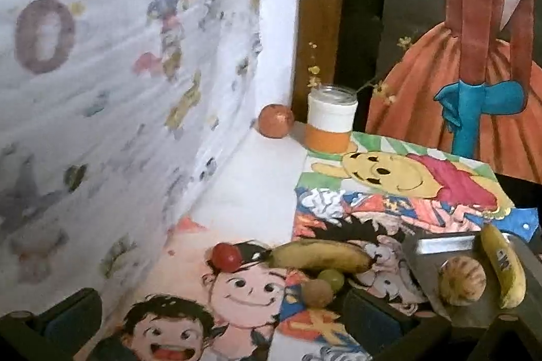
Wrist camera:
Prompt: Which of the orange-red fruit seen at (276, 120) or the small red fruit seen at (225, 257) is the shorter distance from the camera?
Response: small red fruit

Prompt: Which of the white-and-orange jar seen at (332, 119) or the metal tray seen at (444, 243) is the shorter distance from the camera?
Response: metal tray

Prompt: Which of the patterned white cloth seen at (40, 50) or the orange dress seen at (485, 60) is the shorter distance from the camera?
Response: patterned white cloth

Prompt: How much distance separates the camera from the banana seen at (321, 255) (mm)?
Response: 368

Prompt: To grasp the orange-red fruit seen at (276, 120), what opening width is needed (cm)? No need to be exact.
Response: 6

